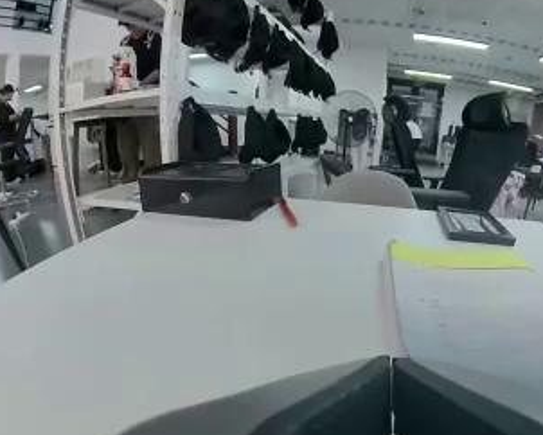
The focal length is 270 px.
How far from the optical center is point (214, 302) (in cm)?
26.2

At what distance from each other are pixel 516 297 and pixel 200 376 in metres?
0.28

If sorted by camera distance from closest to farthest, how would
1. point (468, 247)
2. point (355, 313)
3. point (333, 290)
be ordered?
1. point (355, 313)
2. point (333, 290)
3. point (468, 247)

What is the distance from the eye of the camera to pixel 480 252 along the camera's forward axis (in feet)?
0.91

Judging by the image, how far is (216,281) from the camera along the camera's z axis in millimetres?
298

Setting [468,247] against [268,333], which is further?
[468,247]

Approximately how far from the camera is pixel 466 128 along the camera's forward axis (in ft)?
3.29

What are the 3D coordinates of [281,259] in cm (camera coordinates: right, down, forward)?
(1.1, 5.0, 33.1)

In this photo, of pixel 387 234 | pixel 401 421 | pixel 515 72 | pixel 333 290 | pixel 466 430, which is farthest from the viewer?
pixel 515 72

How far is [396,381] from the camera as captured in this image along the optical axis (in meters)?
0.08

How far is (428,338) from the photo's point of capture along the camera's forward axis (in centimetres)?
16.2

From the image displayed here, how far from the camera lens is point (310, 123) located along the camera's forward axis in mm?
1839

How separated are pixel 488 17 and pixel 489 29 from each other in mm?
433

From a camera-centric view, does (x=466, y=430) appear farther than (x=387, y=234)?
No

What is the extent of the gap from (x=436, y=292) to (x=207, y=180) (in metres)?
0.39

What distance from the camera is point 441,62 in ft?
12.29

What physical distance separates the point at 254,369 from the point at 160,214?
1.336ft

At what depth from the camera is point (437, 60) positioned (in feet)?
12.32

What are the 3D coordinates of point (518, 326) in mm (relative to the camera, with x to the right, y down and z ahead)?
(188, 92, 144)

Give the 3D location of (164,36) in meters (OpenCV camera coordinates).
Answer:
(-0.323, -0.476, 0.705)

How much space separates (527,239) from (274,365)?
0.44 meters

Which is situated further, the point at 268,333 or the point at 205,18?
the point at 205,18

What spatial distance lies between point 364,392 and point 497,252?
0.34m
